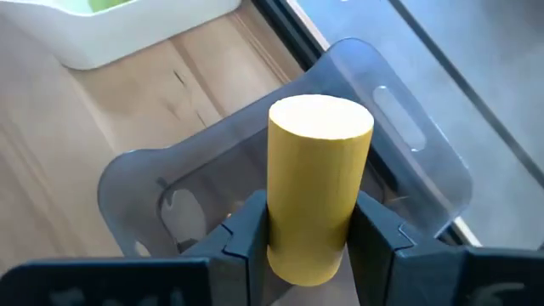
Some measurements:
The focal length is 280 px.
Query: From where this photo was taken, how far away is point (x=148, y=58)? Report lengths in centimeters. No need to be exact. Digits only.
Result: 24
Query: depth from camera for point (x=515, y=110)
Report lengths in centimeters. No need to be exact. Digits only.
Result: 155
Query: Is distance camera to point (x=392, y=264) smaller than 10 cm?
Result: Yes.
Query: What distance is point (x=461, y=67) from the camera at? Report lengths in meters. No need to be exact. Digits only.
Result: 1.55
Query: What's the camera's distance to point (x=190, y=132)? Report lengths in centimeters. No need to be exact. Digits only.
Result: 23
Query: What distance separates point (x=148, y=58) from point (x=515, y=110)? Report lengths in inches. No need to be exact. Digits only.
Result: 78
